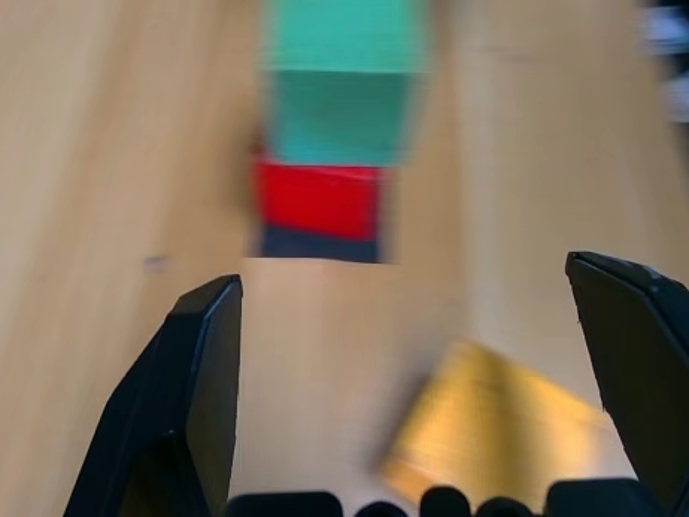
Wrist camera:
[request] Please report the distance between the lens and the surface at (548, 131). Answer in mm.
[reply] 243mm
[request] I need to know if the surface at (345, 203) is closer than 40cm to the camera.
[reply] yes
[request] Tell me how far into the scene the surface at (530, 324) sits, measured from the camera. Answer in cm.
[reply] 20.0cm
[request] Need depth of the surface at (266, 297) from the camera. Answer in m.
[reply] 0.203m
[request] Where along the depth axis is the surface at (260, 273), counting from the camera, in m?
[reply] 0.208m
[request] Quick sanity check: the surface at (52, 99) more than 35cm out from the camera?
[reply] no
